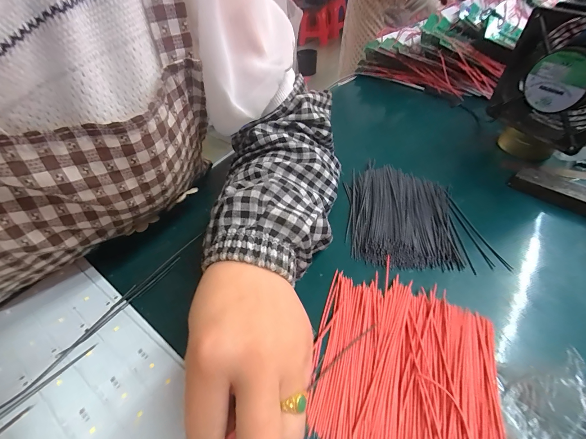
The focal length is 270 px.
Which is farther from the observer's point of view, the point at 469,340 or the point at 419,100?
the point at 419,100

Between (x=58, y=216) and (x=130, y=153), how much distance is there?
0.065m

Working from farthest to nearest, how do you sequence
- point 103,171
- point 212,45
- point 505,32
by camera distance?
point 505,32
point 212,45
point 103,171

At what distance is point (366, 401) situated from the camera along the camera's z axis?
17.9 centimetres

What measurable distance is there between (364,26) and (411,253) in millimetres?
1041

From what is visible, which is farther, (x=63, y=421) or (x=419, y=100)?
(x=419, y=100)

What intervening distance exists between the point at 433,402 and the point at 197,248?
0.758 ft

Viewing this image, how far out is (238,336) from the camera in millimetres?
135

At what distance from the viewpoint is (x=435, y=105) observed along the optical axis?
1.599ft

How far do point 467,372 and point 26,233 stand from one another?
30.0 cm

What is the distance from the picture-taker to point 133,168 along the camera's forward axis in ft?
0.620

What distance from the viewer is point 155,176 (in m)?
0.204

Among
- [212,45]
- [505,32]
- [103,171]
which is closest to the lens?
[103,171]

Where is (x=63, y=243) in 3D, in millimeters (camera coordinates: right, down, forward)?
(-164, 17, 195)

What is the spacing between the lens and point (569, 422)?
16.1cm

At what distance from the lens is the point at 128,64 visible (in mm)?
167

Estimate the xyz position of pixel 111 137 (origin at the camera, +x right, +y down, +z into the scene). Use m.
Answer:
(-0.112, -0.050, 0.168)

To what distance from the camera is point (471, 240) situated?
26.9 centimetres

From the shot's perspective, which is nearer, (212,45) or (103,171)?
(103,171)

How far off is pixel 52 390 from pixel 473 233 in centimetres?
37.8

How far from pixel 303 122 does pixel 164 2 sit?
146mm

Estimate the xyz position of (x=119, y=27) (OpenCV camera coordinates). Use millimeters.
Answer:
(-101, -111, 158)

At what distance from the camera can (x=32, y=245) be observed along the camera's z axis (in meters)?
0.177
